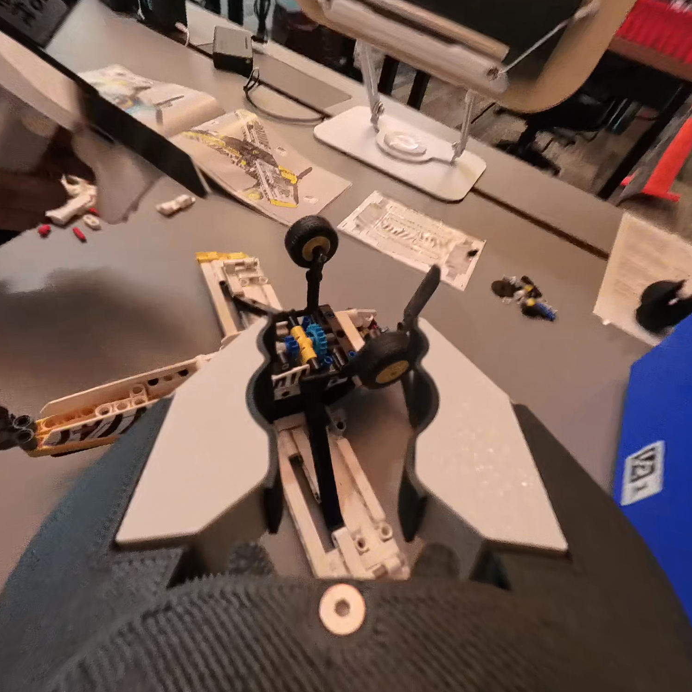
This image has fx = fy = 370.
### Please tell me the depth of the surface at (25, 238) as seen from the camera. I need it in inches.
11.6

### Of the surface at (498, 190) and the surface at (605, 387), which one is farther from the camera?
surface at (498, 190)

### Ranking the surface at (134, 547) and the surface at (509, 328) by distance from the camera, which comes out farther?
surface at (509, 328)

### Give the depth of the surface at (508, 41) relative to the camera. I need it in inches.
13.7

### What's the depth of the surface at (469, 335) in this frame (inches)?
13.0

